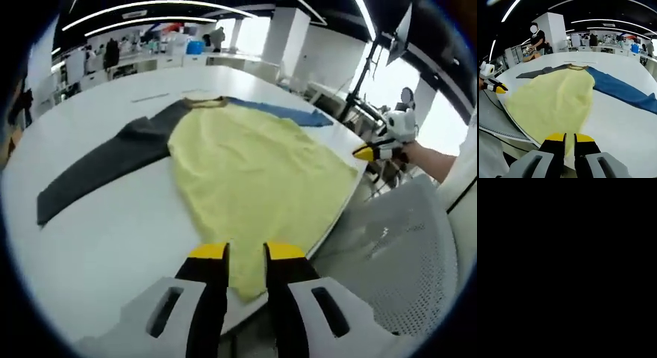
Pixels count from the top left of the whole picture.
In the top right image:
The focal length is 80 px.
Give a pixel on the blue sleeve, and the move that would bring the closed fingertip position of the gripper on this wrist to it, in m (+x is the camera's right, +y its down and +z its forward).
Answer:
(624,90), offset (0.193, -0.064, 0.109)

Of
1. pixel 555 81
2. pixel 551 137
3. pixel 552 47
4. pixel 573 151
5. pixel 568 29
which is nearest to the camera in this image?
pixel 551 137

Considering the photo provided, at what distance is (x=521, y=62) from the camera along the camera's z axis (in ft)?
5.13

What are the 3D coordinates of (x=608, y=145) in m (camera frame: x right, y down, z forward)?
(0.080, 0.108, 0.108)

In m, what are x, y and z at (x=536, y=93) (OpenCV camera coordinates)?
(-0.125, 0.017, 0.293)

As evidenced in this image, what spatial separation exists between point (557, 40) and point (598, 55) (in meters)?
2.65

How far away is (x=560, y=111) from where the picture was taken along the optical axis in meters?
0.20

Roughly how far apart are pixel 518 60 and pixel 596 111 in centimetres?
662.2

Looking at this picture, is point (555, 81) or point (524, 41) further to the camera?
point (524, 41)

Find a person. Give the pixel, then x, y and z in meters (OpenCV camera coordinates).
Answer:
[537, 37], at (-0.663, -1.158, 1.361)

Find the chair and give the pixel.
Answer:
[483,111]

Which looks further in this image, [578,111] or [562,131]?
[578,111]

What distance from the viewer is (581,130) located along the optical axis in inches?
5.90

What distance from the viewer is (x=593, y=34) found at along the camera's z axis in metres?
1.90

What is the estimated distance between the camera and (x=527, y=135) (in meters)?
0.15

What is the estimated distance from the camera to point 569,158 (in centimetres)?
10.1

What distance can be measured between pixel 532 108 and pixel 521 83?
282 millimetres

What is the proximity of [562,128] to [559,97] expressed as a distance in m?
0.11

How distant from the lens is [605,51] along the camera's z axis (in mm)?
4007

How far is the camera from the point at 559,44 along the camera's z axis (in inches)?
111.56
